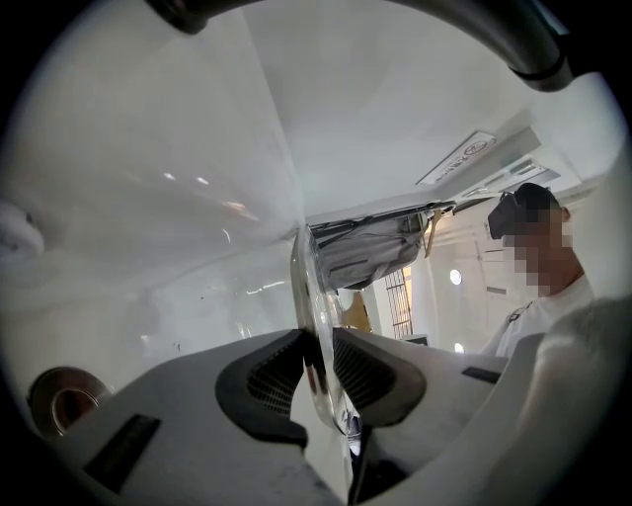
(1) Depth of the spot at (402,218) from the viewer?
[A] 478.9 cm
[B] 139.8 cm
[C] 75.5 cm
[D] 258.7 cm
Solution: C
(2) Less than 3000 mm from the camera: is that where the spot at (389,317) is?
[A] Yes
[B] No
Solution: B
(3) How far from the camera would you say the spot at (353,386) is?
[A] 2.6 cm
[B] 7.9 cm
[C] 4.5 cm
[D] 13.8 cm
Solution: B
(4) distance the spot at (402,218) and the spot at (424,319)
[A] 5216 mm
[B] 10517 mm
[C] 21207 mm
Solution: A
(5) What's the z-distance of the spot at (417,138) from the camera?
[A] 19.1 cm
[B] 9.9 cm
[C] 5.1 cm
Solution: A
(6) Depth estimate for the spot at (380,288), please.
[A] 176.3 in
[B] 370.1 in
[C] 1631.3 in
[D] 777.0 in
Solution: A
